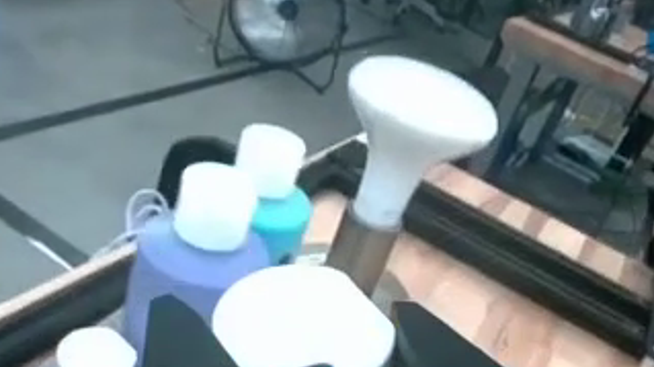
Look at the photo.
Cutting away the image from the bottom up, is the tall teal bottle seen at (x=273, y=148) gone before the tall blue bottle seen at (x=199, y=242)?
no
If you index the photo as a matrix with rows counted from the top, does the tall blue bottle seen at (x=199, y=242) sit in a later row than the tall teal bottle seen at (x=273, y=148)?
yes
